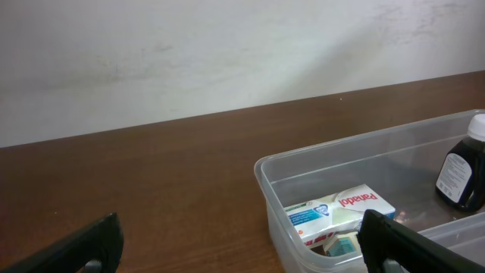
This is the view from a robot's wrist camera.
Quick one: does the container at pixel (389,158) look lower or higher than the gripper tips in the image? Higher.
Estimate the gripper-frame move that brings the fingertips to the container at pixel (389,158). 18.4 cm to the right, 8.8 cm down, 19.4 cm forward.
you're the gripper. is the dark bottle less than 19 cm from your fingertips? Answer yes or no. No.
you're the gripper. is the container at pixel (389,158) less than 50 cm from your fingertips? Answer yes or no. Yes.
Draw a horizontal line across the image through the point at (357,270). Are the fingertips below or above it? Above.
